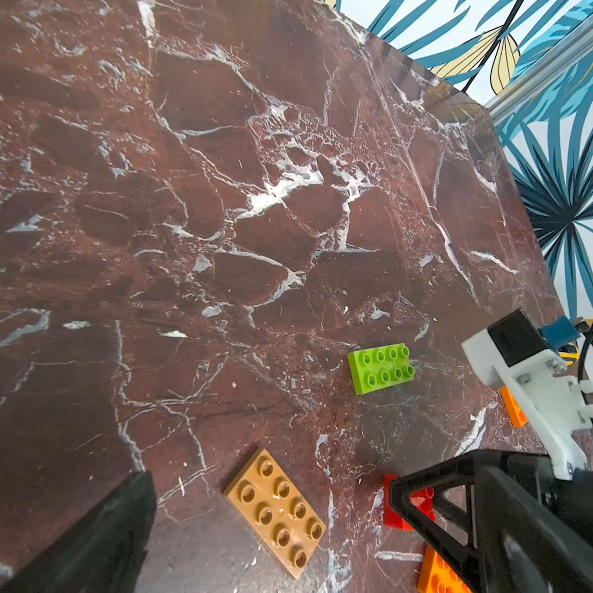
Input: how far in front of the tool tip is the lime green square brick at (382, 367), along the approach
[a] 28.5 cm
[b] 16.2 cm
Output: b
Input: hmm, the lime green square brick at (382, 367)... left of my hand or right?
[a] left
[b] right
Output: b
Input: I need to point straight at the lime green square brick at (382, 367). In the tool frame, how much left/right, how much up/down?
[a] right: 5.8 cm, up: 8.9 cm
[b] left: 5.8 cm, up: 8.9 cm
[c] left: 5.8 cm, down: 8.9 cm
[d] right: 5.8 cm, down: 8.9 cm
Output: d
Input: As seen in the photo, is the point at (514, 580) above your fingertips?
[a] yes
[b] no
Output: b
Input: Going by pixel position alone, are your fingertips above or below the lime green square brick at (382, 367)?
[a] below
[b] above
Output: a
